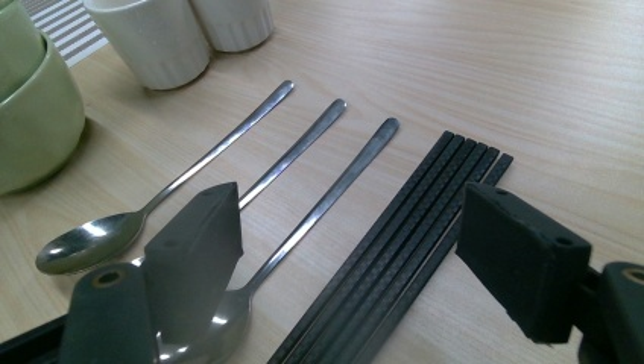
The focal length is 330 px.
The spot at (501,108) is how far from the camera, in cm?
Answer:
Around 20.6 centimeters.
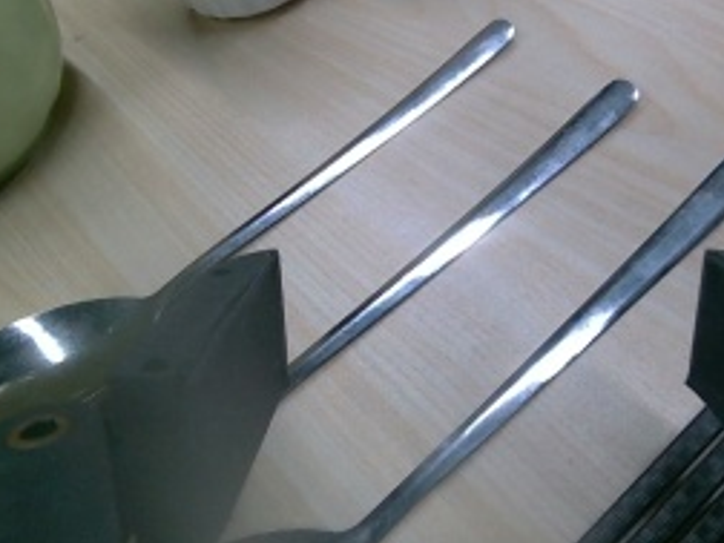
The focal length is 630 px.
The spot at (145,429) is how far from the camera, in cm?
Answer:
Around 7.3 centimeters.
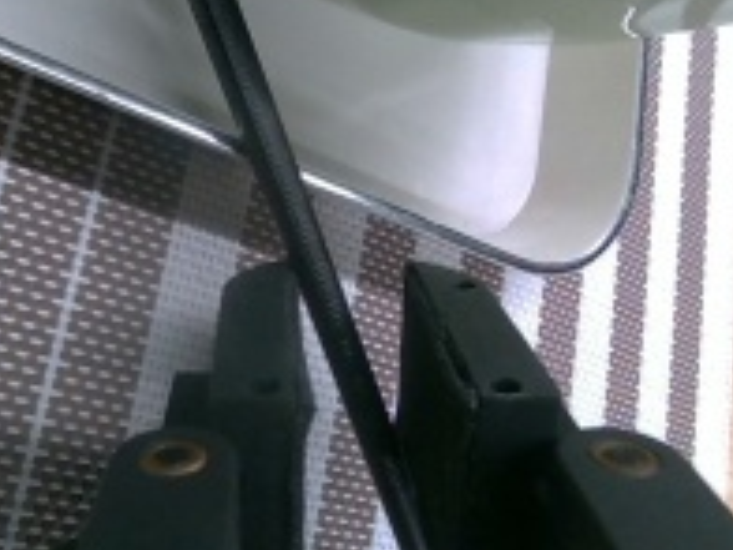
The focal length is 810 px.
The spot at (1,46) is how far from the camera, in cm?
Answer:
Around 8.2 centimeters.
